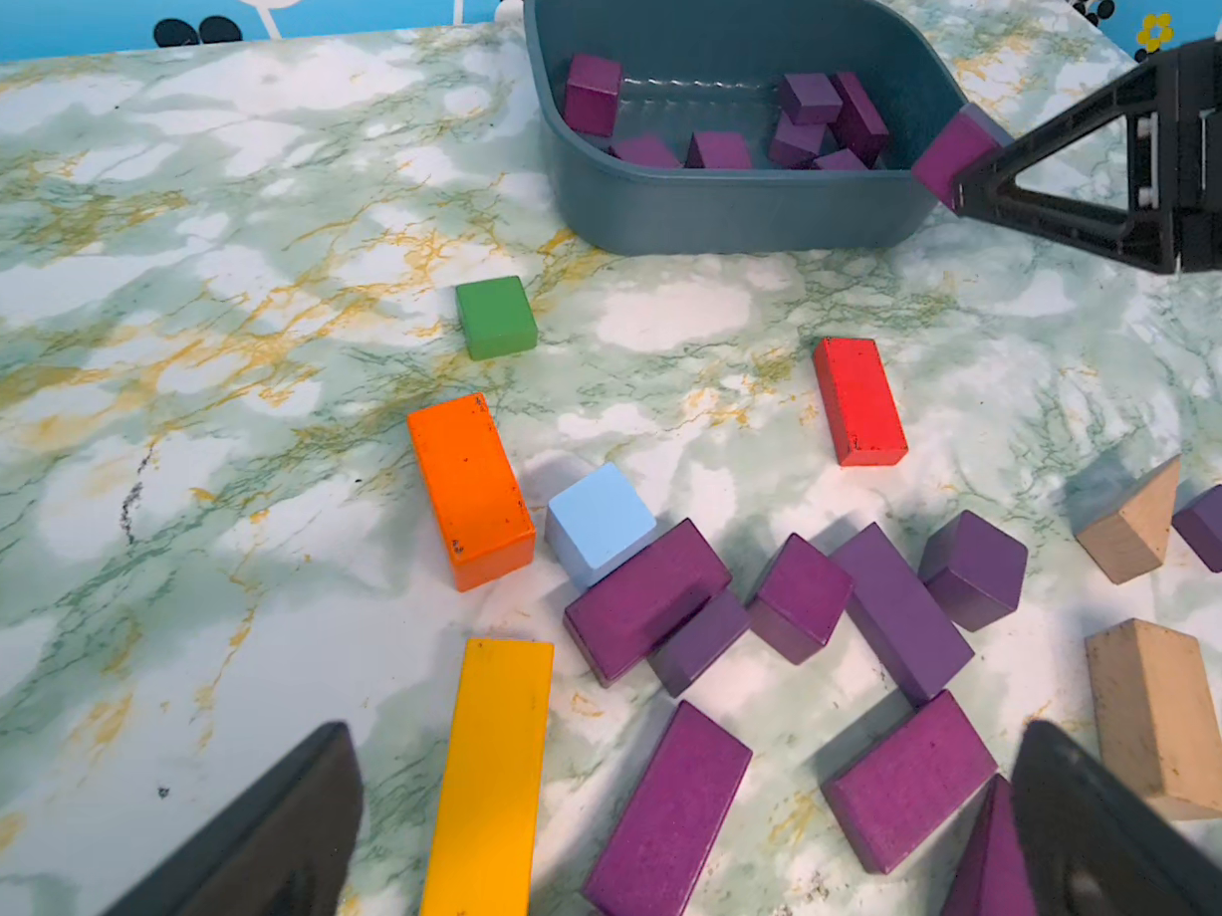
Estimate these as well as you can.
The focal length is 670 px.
(1) For a vector drawn from the orange block at column 472, row 487 to the held brick at column 954, row 150 in image coordinates, does its horizontal component point right or left?
Solution: right
(2) Reading the picture as a north-up map, is the green cube at column 496, row 317 further south than the purple bar at column 666, row 823?
Solution: no
(3) If a tool sweeps the yellow bar at column 486, row 828 rightward in the camera image, does the yellow bar at column 486, row 828 get closer to the red block at column 856, row 399?
Solution: yes
(4) To keep the red block at column 856, row 399 from colliding with the light blue cube at column 599, row 521, which sideways direction in the image should it not be moved, left or right?
Solution: left
(5) From the camera's view, which side of the purple bar at column 666, row 823 should I push, right or left, to slide it away from the orange block at column 472, row 487?
Solution: left
(6) Would a robot be mistaken if it reported that the purple bar at column 666, row 823 appears right of the held brick at column 954, row 150 in the camera image?
Solution: yes
